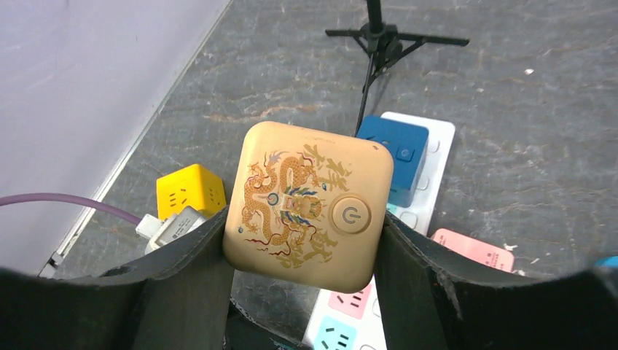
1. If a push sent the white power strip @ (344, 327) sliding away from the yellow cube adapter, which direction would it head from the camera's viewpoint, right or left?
right
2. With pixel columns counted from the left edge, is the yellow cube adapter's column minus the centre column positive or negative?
negative
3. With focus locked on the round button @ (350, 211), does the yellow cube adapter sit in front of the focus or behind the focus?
behind the focus
